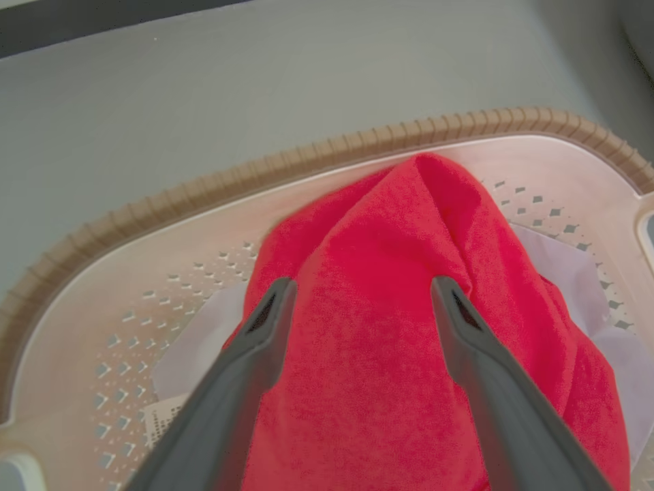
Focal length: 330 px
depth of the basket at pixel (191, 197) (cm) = 13
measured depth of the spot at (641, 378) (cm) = 16
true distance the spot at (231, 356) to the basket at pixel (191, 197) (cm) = 8
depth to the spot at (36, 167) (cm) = 29
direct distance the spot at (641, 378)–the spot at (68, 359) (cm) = 28
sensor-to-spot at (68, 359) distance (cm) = 13
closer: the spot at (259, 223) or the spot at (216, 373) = spot at (216, 373)
